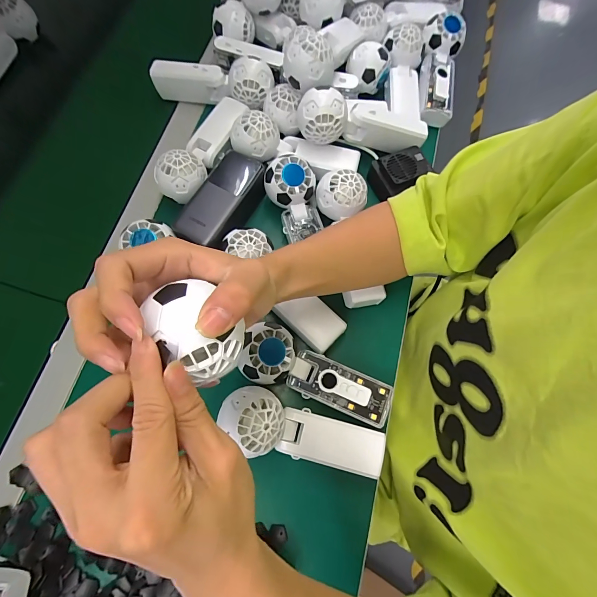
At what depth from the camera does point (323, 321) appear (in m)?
0.370

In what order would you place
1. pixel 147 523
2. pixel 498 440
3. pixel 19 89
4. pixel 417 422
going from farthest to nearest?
1. pixel 19 89
2. pixel 417 422
3. pixel 498 440
4. pixel 147 523

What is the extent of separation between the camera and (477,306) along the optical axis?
0.275 meters

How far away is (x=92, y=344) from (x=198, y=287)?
6.0 cm

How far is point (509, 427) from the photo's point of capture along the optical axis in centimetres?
23.2

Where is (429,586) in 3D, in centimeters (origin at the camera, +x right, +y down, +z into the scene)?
(12.2, 26.9, 30.7)

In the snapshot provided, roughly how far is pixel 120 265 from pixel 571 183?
28.5cm

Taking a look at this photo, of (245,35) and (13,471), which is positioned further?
(245,35)

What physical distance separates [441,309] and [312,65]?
1.070 feet

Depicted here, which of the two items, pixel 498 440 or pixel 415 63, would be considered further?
pixel 415 63

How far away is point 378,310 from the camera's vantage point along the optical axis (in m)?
0.398

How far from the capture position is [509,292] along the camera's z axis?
0.802 ft

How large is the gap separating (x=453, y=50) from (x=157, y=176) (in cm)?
47.0

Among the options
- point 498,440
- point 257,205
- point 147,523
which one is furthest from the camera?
point 257,205

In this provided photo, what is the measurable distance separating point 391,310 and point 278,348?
0.150 meters

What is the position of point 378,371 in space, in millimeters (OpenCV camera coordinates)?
(95, 86, 390)

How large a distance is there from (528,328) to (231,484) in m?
0.212

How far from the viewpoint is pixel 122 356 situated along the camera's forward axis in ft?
0.558

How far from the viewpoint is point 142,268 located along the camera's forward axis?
178 mm

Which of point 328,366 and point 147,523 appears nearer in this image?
point 147,523

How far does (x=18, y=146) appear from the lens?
58.2 cm

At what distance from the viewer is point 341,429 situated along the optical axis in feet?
1.107

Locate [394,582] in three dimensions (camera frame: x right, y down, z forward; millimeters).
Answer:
(248, 730, 849)
